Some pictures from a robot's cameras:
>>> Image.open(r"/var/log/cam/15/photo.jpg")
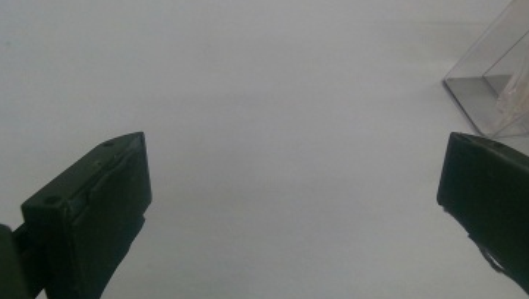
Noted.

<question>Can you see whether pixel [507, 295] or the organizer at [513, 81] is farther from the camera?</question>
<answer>The organizer at [513, 81].</answer>
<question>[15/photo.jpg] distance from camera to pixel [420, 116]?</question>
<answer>0.225 meters.</answer>
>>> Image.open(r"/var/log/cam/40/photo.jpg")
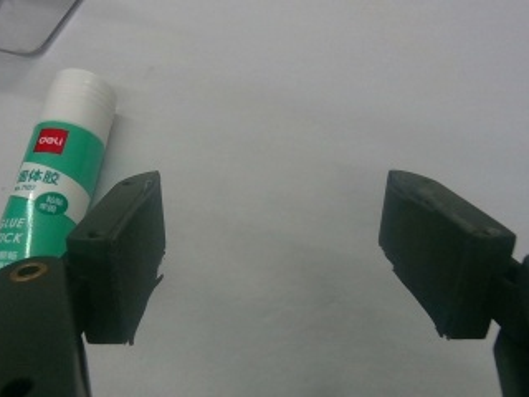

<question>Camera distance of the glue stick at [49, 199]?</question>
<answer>0.113 meters.</answer>
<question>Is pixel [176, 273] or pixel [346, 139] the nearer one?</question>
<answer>Pixel [176, 273].</answer>
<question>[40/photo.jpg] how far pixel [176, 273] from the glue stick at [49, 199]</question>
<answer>0.049 meters.</answer>
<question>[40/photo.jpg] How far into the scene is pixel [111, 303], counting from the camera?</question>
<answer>0.069 meters.</answer>
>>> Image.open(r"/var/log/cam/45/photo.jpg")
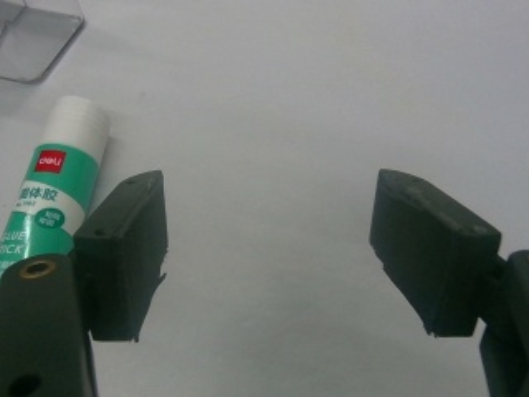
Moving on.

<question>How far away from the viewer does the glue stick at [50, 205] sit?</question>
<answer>0.125 meters.</answer>
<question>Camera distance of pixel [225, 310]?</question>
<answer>0.133 meters.</answer>
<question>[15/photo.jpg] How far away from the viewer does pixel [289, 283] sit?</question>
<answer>0.149 meters.</answer>
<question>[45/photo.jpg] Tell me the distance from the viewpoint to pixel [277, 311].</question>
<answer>0.134 meters.</answer>
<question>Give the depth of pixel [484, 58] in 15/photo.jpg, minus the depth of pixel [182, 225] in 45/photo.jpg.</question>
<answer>0.077 meters.</answer>
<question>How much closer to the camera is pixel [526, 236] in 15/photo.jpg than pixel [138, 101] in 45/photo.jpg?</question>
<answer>0.109 meters.</answer>
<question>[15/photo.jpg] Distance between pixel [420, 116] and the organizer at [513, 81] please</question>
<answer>0.060 meters.</answer>
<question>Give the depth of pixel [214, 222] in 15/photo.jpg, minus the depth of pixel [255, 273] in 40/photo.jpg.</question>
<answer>0.030 meters.</answer>
